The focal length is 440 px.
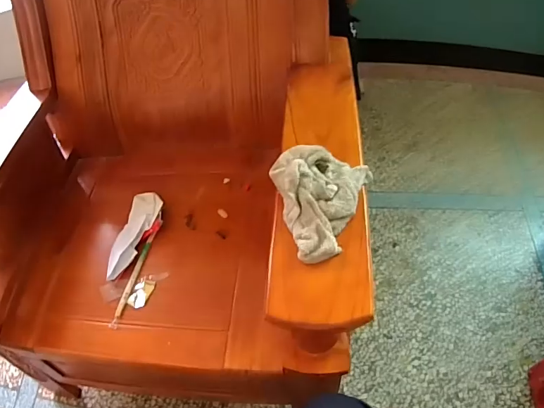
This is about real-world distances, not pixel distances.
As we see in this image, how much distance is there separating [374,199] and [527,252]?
533 millimetres

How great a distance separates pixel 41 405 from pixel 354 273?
102.2 cm

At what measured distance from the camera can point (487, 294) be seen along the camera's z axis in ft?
3.664

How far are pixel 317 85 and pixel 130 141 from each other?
489 mm

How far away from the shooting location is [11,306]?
0.773m

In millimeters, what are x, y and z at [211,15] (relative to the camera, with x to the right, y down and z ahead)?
(-131, -409, 874)

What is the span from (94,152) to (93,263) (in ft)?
1.063

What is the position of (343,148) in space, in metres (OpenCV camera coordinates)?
(0.110, -0.086, 0.664)

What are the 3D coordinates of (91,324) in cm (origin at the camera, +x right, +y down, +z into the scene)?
(-33.9, 22.2, 74.0)

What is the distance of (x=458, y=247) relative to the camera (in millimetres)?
1236

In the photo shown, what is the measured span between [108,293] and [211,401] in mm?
419

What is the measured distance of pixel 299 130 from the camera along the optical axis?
27.76 inches

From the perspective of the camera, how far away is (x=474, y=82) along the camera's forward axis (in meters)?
1.909

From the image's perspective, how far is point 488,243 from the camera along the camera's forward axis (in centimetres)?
123.7

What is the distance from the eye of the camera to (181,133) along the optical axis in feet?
3.262

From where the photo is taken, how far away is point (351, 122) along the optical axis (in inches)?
27.99

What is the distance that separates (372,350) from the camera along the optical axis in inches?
41.25
